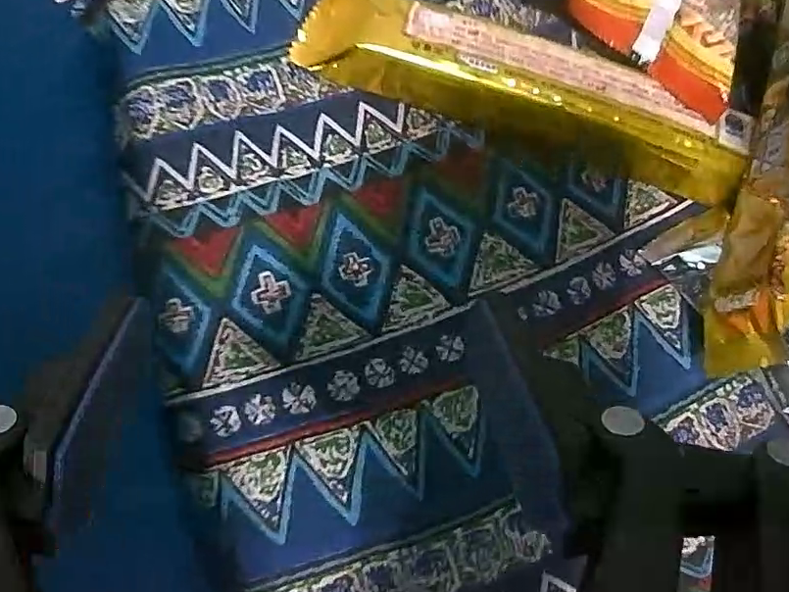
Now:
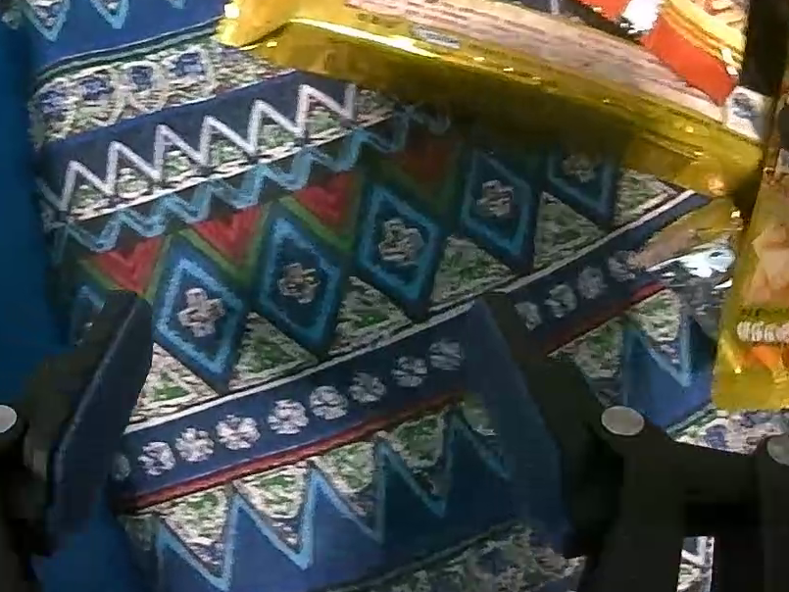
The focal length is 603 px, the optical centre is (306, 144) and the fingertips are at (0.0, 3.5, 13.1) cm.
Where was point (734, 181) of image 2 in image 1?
[725, 190]
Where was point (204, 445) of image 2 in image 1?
[268, 409]
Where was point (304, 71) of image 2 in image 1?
[361, 90]
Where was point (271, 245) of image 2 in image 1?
[332, 236]
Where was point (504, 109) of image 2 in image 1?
[531, 126]
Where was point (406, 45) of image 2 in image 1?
[451, 69]
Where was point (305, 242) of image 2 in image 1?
[361, 235]
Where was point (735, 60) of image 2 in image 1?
[725, 85]
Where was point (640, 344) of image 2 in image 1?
[647, 329]
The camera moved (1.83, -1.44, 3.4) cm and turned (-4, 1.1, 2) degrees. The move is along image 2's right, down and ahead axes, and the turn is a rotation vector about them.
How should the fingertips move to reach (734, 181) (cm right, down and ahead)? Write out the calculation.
In image 1: (725, 190)
Lens distortion: large, but it has little effect on this depth
Corrected for the turn = (725, 190) rotated by (4, -1.1, -2) degrees = (708, 133)
Shift in y = 133 - 181 = -48 px
Pixels from centre = 133 - 144 = -11 px
Depth = (focal length × move down - pixels from centre × move ahead) / shift = (603 × (-1.44) - (-11) × 3.4) / (-48) = (-868.32 - (-37.4)) / (-48) = -830.92 / (-48) = 17.3 cm
Right of the camera ≈ 15.1 cm
Down from the camera ≈ 1.3 cm
Offset = (right, down, depth) - fingertips = (15.1, 1.3, 17.3) - (0.0, 3.5, 13.1) = (15.1, -2.2, 4.2) cm
If I closed now, would that point be between the fingertips? no
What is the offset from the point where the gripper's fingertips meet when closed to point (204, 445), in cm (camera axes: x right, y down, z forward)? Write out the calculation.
In image 1: (268, 409)
Lens distortion: too large to triangulate
Depth by eye ≈ 17.3 cm
Right of the camera ≈ -3.2 cm
Down from the camera ≈ 9.6 cm
Offset = (right, down, depth) - fingertips = (-3.2, 9.6, 17.3) - (0.0, 3.5, 13.1) = (-3.2, 6.1, 4.2) cm
If I closed now, would that point be between the fingertips? no
